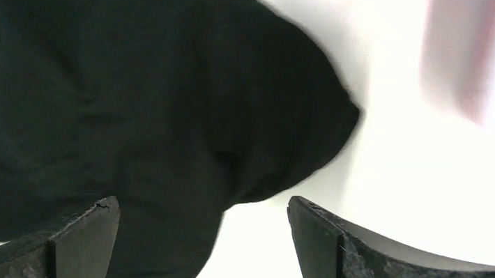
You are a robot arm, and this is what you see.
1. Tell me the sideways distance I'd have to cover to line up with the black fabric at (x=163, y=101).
1.4 inches to the left
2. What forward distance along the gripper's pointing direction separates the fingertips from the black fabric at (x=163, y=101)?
5.5 inches
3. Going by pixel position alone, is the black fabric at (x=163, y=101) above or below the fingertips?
above
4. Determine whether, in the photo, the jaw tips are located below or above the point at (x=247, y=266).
above
